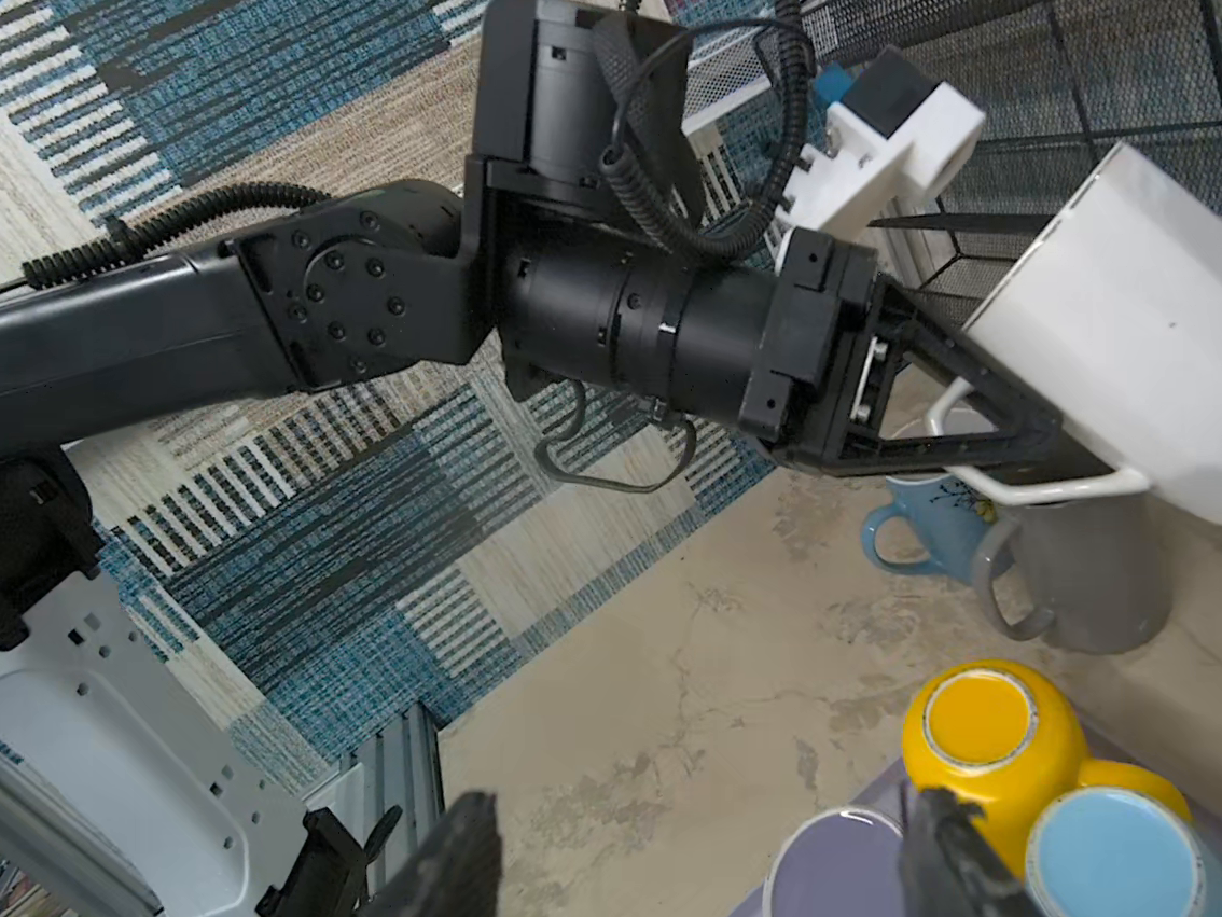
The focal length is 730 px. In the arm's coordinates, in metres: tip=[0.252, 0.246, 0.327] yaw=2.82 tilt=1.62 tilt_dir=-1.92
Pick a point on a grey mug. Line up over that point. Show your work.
Grey mug: at (1088, 569)
Where the gripper would land: below the picture
Gap right in the picture ≈ 0.137 m
Gap up in the picture ≈ 0.278 m
Picture right, in the arm's axes = (cos(yaw), sin(yaw)) = (cos(2.82), sin(2.82)) = (-0.949, 0.316)
Picture up, in the arm's axes = (-sin(yaw), cos(yaw)) = (-0.316, -0.949)
Move = gap right × picture right + gap up × picture up = 0.137 × (-0.949, 0.316) + 0.278 × (-0.316, -0.949) = (-0.218, -0.221) m
New position = tip + move = (0.252, 0.246) + (-0.218, -0.221) = (0.034, 0.025) m
Length of the move = √((-0.218)² + (-0.221)²) = 0.310 m
Lined up already (within 0.02 m)? 0.310 ≥ 0.02, so no
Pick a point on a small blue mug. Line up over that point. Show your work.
Small blue mug: at (921, 524)
Where the gripper would land: below the picture
Gap right in the picture ≈ 0.067 m
Gap up in the picture ≈ 0.372 m
Picture right, in the arm's axes = (cos(yaw), sin(yaw)) = (cos(2.82), sin(2.82)) = (-0.949, 0.316)
Picture up, in the arm's axes = (-sin(yaw), cos(yaw)) = (-0.316, -0.949)
Move = gap right × picture right + gap up × picture up = 0.067 × (-0.949, 0.316) + 0.372 × (-0.316, -0.949) = (-0.181, -0.332) m
New position = tip + move = (0.252, 0.246) + (-0.181, -0.332) = (0.071, -0.086) m
Length of the move = √((-0.181)² + (-0.332)²) = 0.378 m
Lined up already (within 0.02 m)? 0.378 ≥ 0.02, so no
